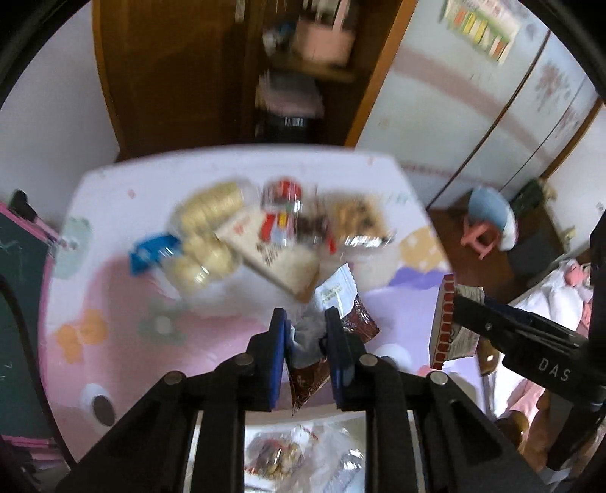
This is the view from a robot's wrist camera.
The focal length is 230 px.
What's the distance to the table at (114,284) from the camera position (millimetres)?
about 231 millimetres

